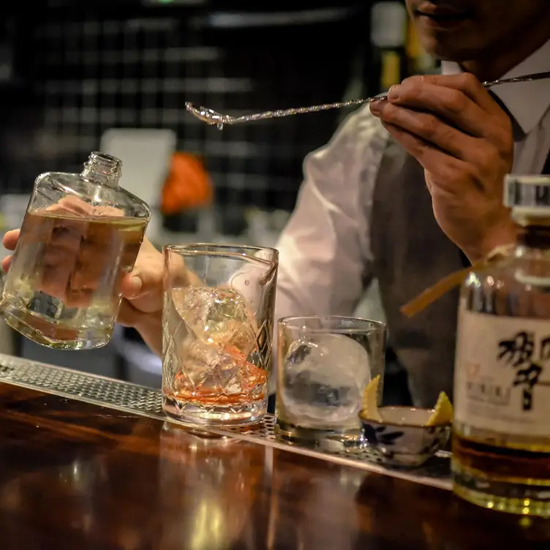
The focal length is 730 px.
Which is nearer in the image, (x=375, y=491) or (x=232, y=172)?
(x=375, y=491)

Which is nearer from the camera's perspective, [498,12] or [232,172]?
[498,12]

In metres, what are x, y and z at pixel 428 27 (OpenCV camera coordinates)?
(0.22, -0.36, 1.06)

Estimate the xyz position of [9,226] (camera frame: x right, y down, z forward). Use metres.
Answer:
(-1.13, -0.21, 3.12)

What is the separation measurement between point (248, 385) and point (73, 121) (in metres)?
2.73

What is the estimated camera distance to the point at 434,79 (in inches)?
31.7

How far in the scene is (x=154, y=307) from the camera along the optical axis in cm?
104

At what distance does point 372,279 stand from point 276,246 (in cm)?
20

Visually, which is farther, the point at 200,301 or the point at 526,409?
the point at 200,301

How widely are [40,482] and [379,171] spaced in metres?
0.92

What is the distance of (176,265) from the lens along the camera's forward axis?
77cm

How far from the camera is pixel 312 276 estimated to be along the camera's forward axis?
1349 millimetres

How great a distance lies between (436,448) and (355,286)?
30.7 inches

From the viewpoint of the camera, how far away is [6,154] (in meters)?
3.36

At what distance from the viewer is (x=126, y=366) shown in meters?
2.55

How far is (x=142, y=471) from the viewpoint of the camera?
0.58 metres

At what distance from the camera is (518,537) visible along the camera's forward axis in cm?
48

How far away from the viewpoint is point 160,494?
53 cm

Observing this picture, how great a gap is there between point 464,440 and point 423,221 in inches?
30.6

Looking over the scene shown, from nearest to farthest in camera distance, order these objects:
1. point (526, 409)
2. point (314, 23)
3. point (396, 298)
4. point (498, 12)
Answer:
1. point (526, 409)
2. point (498, 12)
3. point (396, 298)
4. point (314, 23)

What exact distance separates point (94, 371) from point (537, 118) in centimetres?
193

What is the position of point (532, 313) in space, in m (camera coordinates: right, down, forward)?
(0.18, 0.03, 0.50)

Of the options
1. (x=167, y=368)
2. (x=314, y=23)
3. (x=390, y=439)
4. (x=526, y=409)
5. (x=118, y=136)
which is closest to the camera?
(x=526, y=409)
